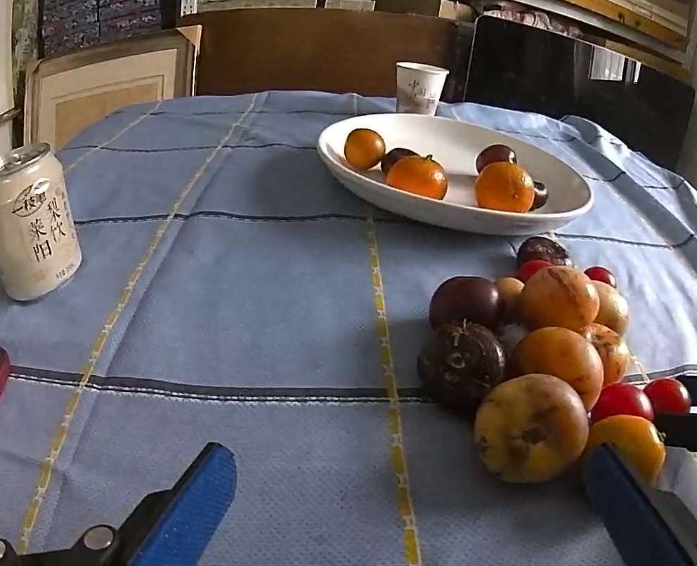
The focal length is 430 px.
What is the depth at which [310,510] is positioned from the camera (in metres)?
0.146

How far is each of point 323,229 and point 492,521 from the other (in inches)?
8.97

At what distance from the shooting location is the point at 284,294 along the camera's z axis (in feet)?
0.822

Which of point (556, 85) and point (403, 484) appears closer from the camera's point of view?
point (403, 484)

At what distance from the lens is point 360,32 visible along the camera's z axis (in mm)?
1218

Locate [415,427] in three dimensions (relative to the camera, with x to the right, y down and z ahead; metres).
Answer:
(0.029, 0.063, 0.180)

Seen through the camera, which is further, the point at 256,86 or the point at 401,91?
the point at 256,86

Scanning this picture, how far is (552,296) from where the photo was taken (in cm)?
19.4

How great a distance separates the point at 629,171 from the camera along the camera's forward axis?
53.9cm

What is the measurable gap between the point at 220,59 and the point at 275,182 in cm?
109.9

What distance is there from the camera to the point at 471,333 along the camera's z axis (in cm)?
18.6

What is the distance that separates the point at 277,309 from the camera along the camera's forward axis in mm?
240

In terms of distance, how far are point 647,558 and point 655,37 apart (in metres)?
1.847

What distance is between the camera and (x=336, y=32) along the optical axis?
1213 mm

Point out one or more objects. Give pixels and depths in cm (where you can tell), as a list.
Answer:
- paper cup [419, 87]: 53.6 cm
- white drink can [31, 224]
- bowl [563, 210]

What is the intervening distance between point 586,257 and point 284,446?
0.281 metres

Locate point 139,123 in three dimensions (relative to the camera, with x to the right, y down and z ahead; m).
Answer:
(-0.298, -0.227, 0.530)

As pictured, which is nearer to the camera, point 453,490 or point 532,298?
point 453,490
